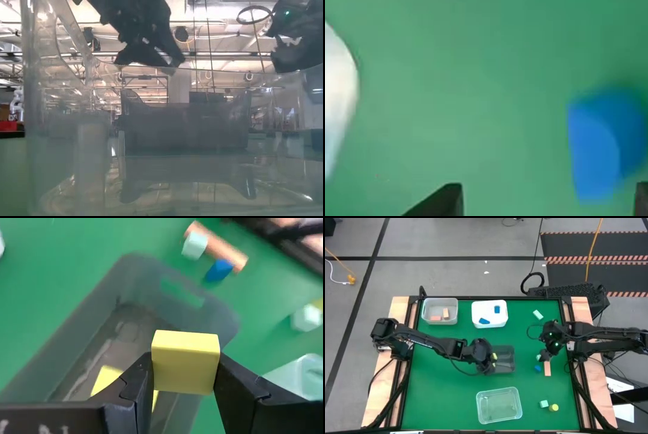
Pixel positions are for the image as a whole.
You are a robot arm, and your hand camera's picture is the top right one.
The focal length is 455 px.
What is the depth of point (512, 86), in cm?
21.7
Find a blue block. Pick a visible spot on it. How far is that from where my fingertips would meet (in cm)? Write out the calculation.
Where the fingertips would meet: at (547, 200), depth: about 10.9 cm
Blue block: at (606, 143), depth: about 17.2 cm
Forward = object depth - fingertip depth = 17.2 - 10.9 = 6.3 cm
Right of the fingertips: about 2.9 cm
Down from the fingertips: about -1.1 cm
Straight-line distance = sqrt(forward^2 + right^2 + down^2) = sqrt(6.3^2 + 2.9^2 + (-1.1)^2) = 7.0 cm
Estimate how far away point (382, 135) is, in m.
0.294
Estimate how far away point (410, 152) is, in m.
0.280
